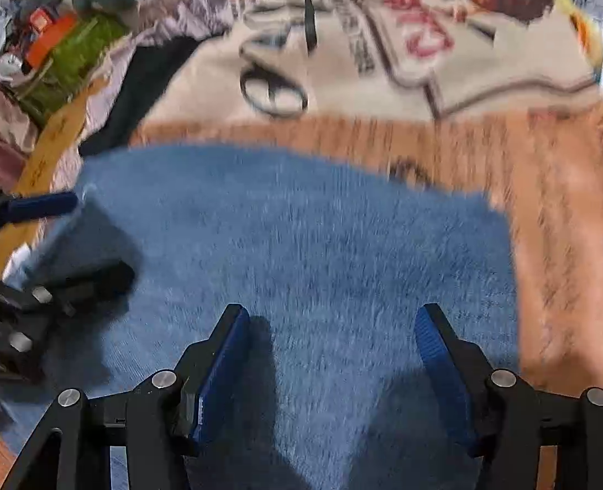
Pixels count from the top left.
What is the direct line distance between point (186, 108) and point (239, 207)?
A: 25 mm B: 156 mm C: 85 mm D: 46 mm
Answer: B
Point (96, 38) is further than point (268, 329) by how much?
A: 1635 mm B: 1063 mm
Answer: B
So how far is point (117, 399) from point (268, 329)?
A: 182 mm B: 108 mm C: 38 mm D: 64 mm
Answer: D
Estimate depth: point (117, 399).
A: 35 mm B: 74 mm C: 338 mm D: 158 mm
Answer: B
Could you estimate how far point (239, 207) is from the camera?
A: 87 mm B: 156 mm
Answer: B
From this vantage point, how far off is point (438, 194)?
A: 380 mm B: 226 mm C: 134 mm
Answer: C
